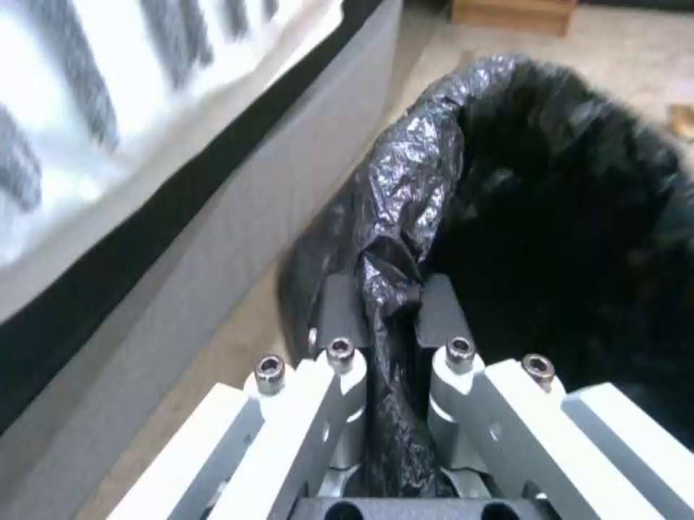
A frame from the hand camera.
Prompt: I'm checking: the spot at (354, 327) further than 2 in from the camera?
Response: Yep

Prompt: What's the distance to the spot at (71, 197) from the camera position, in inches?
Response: I'd estimate 8 in.

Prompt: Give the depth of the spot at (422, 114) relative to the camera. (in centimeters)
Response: It's about 14 cm away.

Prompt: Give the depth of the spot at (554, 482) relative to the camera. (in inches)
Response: 3 in.

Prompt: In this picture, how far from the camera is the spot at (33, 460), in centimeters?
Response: 30 cm.

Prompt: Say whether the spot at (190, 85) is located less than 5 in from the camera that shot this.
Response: Nope

